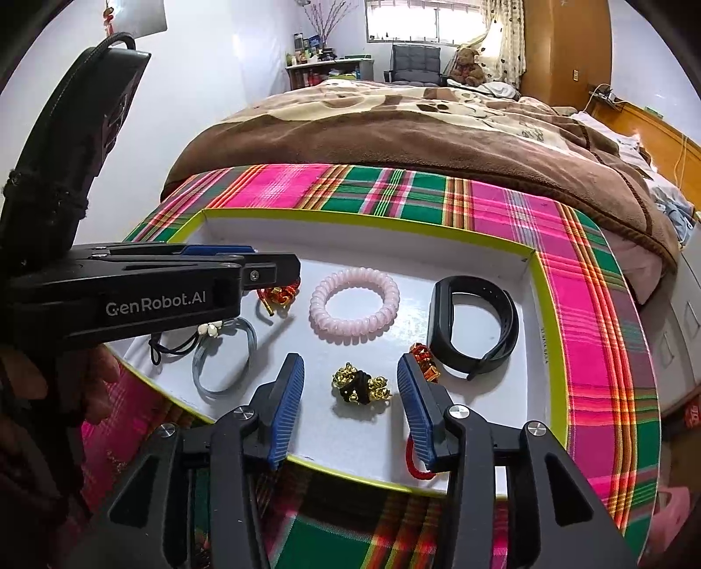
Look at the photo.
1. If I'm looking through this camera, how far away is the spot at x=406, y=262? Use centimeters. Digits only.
19
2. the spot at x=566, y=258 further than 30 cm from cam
no
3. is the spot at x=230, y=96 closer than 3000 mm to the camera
yes
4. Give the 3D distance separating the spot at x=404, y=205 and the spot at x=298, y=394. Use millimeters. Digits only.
199
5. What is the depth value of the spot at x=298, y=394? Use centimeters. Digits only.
11
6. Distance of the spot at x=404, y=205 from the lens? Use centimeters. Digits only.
24
